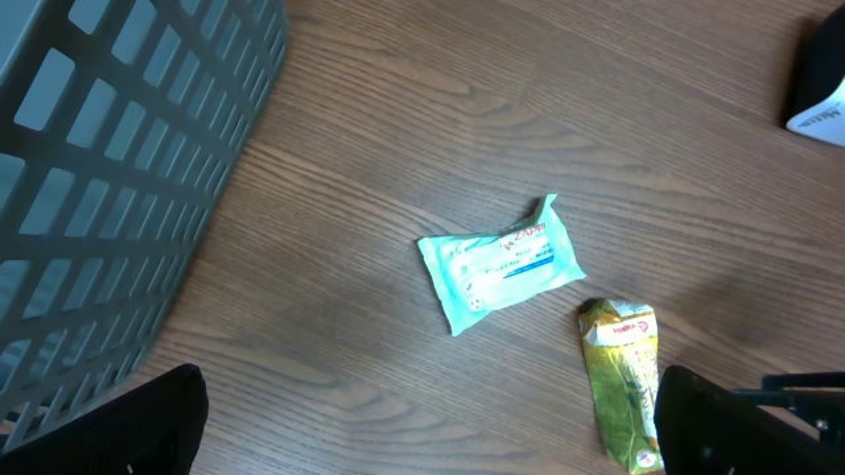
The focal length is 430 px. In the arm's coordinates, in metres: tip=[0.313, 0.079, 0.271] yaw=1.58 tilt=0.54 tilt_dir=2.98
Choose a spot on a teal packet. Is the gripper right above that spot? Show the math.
Teal packet: at (491, 269)
Spot straight below the gripper: (389, 302)
Gap right in the picture ≈ 0.082 m
Gap up in the picture ≈ 0.028 m
Picture right, in the arm's axes = (cos(yaw), sin(yaw)) = (cos(1.58), sin(1.58)) = (-0.009, 1.000)
Picture up, in the arm's axes = (-sin(yaw), cos(yaw)) = (-1.000, -0.009)
Move = gap right × picture right + gap up × picture up = 0.082 × (-0.009, 1.000) + 0.028 × (-1.000, -0.009) = (-0.029, 0.082) m
New position = tip + move = (0.313, 0.079) + (-0.029, 0.082) = (0.284, 0.161) m
Distance to move = √((-0.029)² + 0.082²) = 0.087 m
Lined up (within 0.02 m)? 0.087 ≥ 0.02, so no
